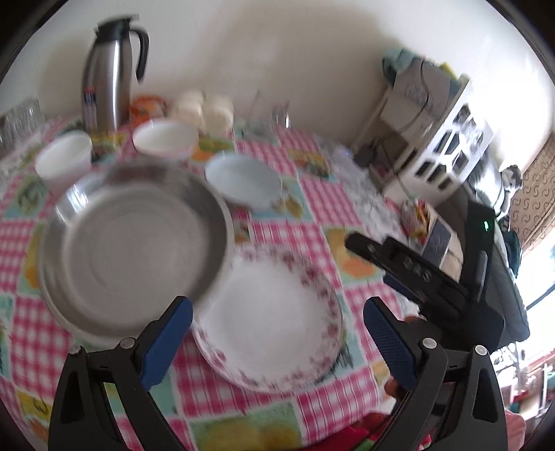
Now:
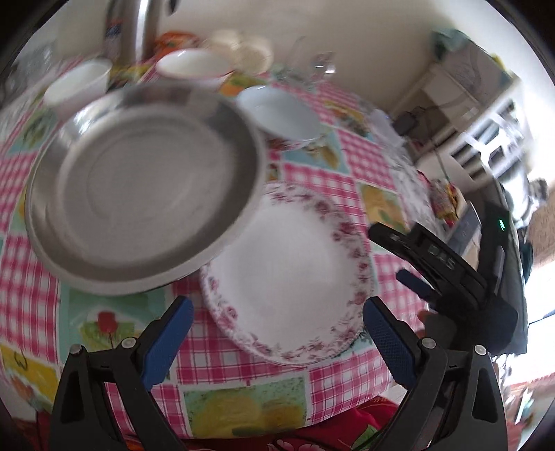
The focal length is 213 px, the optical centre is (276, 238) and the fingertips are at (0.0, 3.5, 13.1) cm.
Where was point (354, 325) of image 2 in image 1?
[330, 354]
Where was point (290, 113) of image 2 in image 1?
[253, 176]
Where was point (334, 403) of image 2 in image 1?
[326, 422]
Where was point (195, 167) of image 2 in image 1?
[175, 238]
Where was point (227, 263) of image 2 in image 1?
[212, 317]
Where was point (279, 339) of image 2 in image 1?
[263, 373]
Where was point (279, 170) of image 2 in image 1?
[249, 231]
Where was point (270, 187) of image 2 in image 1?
[242, 249]
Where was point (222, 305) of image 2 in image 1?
[213, 351]
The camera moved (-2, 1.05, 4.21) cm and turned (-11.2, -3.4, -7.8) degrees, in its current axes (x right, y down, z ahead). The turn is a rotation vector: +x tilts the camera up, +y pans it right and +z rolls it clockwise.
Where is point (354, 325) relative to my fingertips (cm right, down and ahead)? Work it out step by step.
Match in image 1: (330, 354)
Lens distortion: too large to triangulate
Depth by eye: about 19.6 cm
Right of the camera: about 8.0 cm
Down from the camera: about 8.9 cm
Offset = (right, down, depth) - fingertips = (8.0, 8.9, 19.6) - (0.0, 3.5, 13.1) = (8.0, 5.4, 6.5) cm
Is that point where the fingertips would close? no
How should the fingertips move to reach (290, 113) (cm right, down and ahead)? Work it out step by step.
Match in image 1: (253, 176)
Lens distortion: too large to triangulate
Depth by eye: about 26.7 cm
Right of the camera: about 2.0 cm
Down from the camera: about -17.9 cm
Offset = (right, down, depth) - fingertips = (2.0, -17.9, 26.7) - (0.0, 3.5, 13.1) = (2.0, -21.4, 13.6) cm
Is that point where the fingertips would close? no
